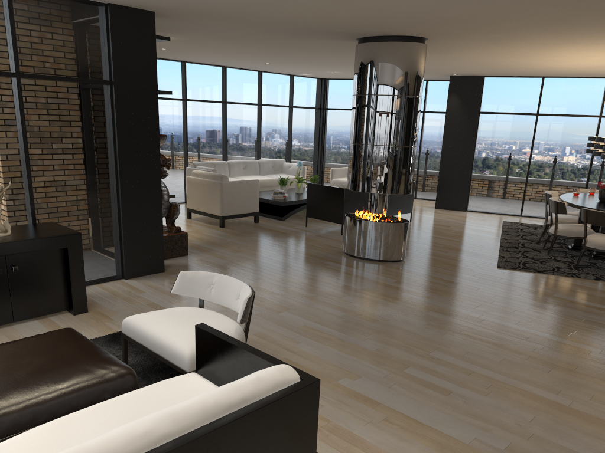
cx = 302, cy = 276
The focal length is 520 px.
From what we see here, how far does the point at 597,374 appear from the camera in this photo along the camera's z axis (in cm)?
395

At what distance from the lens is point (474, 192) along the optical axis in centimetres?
1110

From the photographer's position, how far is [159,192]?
18.9 feet

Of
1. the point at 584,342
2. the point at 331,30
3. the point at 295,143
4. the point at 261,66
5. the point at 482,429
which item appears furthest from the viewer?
the point at 295,143

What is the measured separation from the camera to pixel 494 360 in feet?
13.5

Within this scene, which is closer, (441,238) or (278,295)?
(278,295)

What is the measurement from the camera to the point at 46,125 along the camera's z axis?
4.85 m

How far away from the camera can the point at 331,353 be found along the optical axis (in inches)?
162

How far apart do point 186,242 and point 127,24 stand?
103 inches

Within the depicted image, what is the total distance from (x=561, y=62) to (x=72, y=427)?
8484 millimetres

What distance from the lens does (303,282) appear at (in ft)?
19.3

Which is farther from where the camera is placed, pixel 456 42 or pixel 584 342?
pixel 456 42

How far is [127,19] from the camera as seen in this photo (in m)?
5.07

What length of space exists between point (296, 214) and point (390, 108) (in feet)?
12.9

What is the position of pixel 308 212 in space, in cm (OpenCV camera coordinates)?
(10, -107, 878)

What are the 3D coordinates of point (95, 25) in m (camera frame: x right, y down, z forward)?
(-1.97, -2.40, 4.96)

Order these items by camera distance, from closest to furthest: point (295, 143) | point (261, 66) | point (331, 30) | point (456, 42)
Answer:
point (331, 30)
point (456, 42)
point (261, 66)
point (295, 143)

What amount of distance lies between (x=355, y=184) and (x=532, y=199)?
5648mm

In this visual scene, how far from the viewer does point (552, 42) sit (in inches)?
241

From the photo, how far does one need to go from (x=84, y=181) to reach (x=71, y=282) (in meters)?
1.22

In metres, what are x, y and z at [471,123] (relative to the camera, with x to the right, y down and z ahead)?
(3.45, -3.13, 10.67)

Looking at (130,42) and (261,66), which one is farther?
(261,66)

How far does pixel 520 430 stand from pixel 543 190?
8652 millimetres
